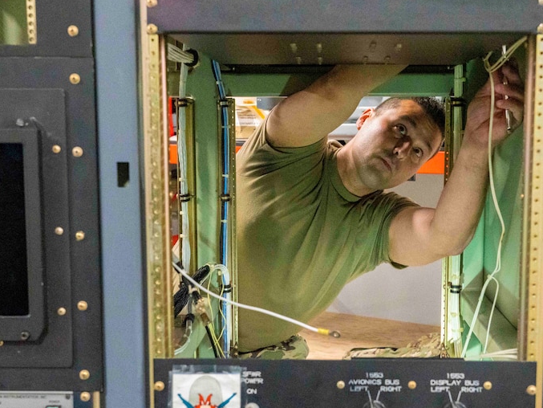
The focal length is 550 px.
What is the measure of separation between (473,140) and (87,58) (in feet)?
2.27

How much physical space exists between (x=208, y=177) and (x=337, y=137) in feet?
3.62

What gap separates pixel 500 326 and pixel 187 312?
2.03 ft

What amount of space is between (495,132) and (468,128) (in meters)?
0.06

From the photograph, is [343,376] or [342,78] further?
[342,78]

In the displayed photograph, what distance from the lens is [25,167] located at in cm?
79

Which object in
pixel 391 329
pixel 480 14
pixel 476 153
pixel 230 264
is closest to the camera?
pixel 480 14

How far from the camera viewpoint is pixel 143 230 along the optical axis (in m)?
0.79

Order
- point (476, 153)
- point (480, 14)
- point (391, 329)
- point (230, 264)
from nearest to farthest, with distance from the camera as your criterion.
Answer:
point (480, 14) → point (476, 153) → point (230, 264) → point (391, 329)

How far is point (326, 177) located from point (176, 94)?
55cm

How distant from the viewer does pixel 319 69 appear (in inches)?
49.0

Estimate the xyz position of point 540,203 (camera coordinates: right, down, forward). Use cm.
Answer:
(38, 0, 76)

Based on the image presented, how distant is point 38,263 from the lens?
0.80 meters

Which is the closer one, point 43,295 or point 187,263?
point 43,295

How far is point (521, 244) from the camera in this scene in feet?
2.58

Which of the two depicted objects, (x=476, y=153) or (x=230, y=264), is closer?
(x=476, y=153)

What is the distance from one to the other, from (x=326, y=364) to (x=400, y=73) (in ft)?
2.40

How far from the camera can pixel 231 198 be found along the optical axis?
4.22 feet

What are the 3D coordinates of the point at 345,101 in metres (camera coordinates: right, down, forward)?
(0.16, -0.22, 1.17)

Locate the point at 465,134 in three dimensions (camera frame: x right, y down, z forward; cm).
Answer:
(38, -14, 105)

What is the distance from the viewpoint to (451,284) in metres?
1.29

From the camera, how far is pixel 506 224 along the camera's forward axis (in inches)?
41.1

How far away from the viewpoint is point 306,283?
4.93ft
